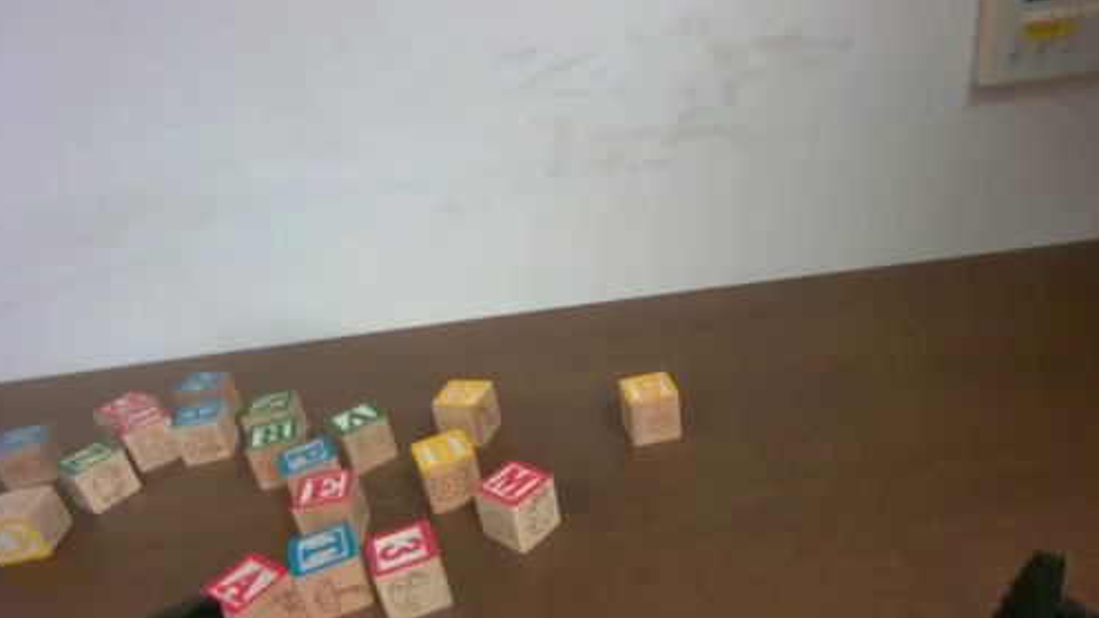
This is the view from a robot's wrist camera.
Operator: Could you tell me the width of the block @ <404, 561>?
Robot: Maybe 3.0 centimeters.
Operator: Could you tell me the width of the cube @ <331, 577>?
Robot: Maybe 3.1 centimeters.
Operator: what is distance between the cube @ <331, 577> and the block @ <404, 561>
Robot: roughly 3.5 centimeters
